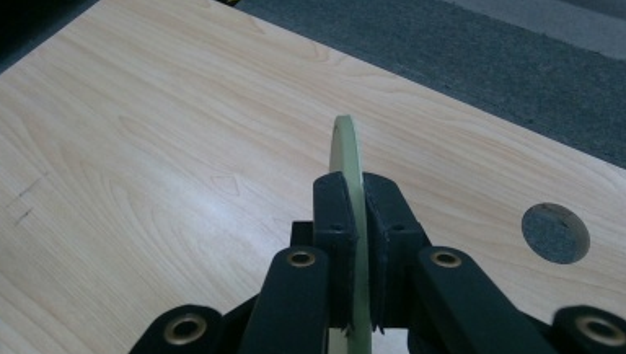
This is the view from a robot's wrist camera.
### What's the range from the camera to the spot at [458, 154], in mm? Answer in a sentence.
I'd estimate 308 mm.

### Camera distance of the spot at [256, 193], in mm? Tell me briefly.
Maybe 303 mm.

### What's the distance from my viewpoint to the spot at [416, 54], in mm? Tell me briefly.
Close to 1167 mm.

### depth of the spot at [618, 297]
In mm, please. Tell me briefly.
245 mm from the camera.

